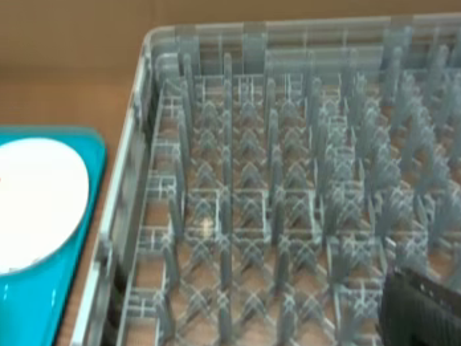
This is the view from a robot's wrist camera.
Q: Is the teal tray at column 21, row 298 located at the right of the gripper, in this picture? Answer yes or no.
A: No.
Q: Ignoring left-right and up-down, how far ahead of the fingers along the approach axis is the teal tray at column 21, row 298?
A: ~26.9 centimeters.
